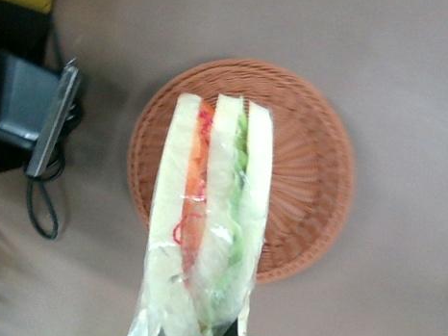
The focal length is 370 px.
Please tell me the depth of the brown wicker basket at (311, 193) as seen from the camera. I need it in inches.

20.2 inches from the camera.

